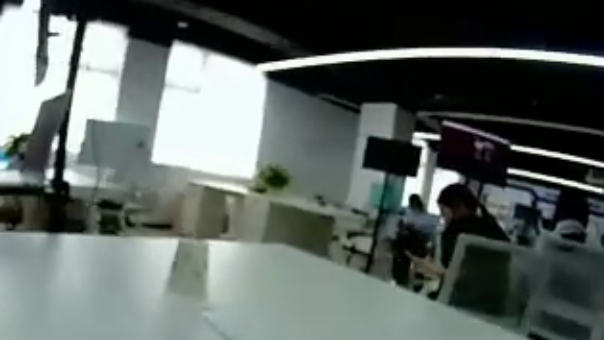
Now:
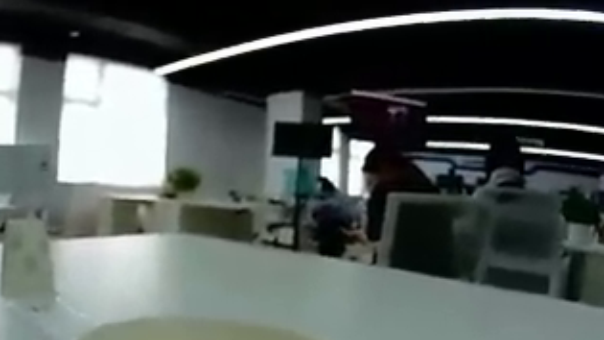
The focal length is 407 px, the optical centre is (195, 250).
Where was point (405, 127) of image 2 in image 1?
[488, 163]
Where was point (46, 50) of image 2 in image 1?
[153, 35]
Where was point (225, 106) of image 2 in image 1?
[320, 108]
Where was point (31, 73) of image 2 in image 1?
[136, 55]
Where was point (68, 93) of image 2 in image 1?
[170, 78]
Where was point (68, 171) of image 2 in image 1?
[161, 153]
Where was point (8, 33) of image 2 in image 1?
[117, 15]
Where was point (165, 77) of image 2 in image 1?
[266, 74]
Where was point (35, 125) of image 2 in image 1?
[135, 106]
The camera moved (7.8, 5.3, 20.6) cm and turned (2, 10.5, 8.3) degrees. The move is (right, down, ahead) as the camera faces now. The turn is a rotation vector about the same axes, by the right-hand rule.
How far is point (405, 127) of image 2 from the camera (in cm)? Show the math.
Same point in image 1: (488, 163)
Lens distortion: too large to triangulate
Depth by eye ≈ 250.1 cm
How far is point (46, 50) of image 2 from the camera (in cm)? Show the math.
Same point in image 1: (153, 35)
Lens distortion: too large to triangulate
Depth by eye ≈ 471.9 cm
